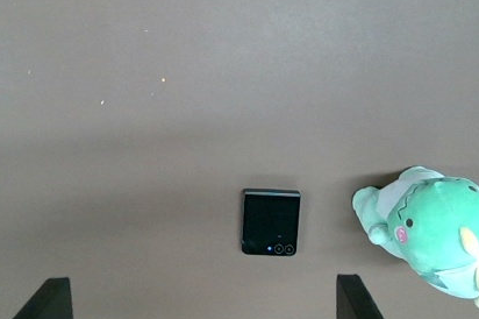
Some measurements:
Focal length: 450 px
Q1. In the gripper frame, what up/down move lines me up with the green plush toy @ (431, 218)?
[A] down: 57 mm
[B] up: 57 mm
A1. [A] down: 57 mm

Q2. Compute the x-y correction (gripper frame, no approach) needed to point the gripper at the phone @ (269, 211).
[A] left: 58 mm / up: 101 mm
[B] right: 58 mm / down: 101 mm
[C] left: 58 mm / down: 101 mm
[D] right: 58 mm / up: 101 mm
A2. [B] right: 58 mm / down: 101 mm

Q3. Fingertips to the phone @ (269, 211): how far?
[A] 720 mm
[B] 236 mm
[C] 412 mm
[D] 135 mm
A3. [C] 412 mm

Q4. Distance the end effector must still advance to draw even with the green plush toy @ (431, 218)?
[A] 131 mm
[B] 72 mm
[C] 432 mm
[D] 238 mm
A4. [D] 238 mm

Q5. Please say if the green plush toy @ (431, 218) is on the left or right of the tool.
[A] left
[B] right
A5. [B] right

